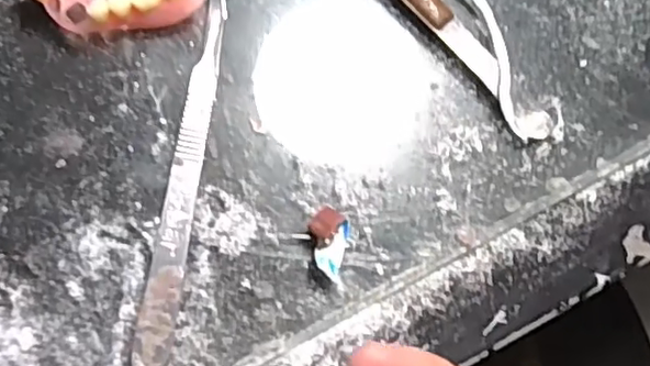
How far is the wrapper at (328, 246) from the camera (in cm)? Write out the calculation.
Endpoints: (333, 207), (333, 284)
True size ≈ 2.4 cm
Size in pixels = 284 - 207 = 77 px
Focal length ≈ 650 px
Distance from the camera = focal length * true size / size in pixels = 650 * 2.4 / 77 = 20.3 cm
